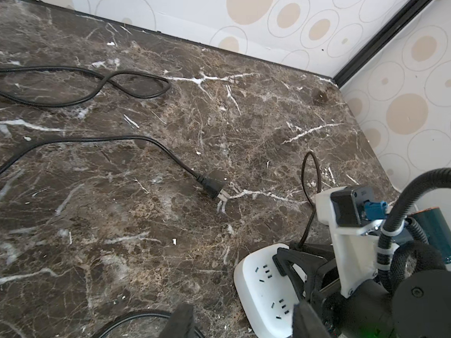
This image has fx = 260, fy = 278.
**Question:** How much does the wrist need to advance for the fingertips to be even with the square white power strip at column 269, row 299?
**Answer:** Roughly 15.0 cm.

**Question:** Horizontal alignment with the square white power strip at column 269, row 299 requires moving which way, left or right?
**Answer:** Right, no doubt.

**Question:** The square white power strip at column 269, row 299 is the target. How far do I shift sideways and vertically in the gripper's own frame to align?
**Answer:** Go 3.3 cm to the right and 18.1 cm down.

